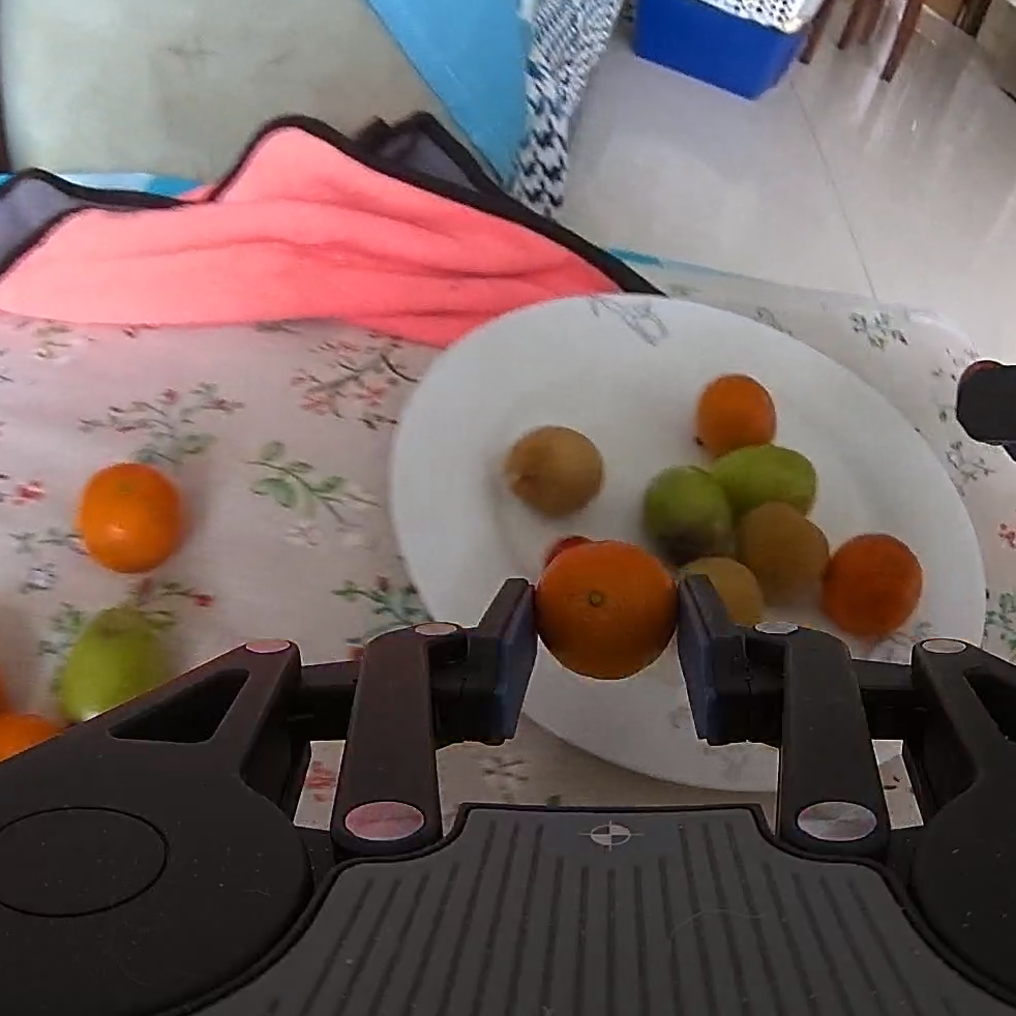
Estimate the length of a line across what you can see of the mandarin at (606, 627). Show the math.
Physical size ≈ 2.6 cm
Opposite edges: (606, 541), (606, 680)
Size in pixels = 680 - 541 = 139 px
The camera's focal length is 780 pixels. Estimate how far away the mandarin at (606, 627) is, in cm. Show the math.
Depth = focal length * physical size / size in pixels = 780 * 2.6 / 139 = 14.6 cm
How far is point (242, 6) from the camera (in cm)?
30.5
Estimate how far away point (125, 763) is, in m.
0.06
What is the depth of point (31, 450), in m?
0.21
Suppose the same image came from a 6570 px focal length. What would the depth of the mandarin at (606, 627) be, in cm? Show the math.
Depth = focal length * physical size / size in pixels = 6570 * 2.6 / 139 = 122.9 cm
